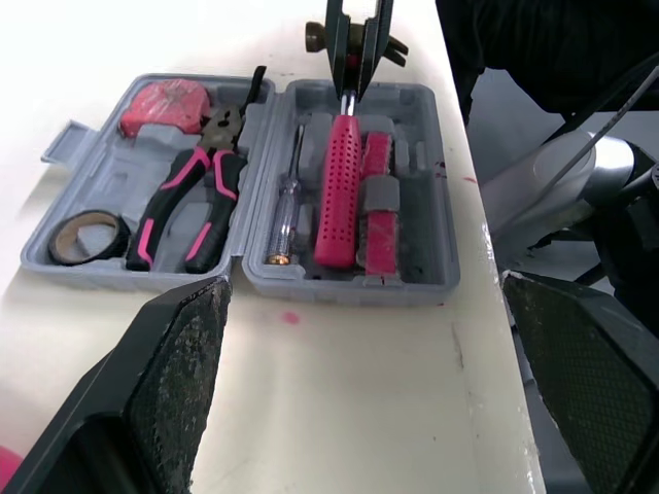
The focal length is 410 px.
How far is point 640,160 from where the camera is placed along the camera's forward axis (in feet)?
1.243

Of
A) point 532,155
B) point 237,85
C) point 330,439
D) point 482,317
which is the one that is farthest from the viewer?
point 532,155

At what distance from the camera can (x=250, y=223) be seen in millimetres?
234

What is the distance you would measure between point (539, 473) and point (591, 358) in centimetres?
14.8

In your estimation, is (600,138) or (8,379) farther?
(600,138)

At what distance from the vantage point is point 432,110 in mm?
304

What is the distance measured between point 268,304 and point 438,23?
0.373 m

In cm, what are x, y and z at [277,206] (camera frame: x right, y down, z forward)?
(-3.4, -2.6, 25.1)

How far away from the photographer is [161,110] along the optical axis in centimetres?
29.9

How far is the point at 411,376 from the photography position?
0.661ft

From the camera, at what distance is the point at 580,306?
7.4cm

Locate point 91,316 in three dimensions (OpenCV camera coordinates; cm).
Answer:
(-12.4, 3.5, 20.7)

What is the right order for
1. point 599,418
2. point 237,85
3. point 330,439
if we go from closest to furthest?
point 599,418 < point 330,439 < point 237,85

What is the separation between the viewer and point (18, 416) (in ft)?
0.595

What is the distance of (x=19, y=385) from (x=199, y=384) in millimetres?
168

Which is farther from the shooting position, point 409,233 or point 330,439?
point 409,233

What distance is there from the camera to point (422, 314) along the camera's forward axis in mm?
220

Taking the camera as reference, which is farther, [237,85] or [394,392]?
[237,85]

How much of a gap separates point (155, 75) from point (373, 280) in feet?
0.833

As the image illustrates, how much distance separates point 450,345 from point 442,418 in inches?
1.47

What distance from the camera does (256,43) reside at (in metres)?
0.397

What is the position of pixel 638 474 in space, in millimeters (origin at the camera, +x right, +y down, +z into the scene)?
(47, 34, 61)

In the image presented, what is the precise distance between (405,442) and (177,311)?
0.151 m
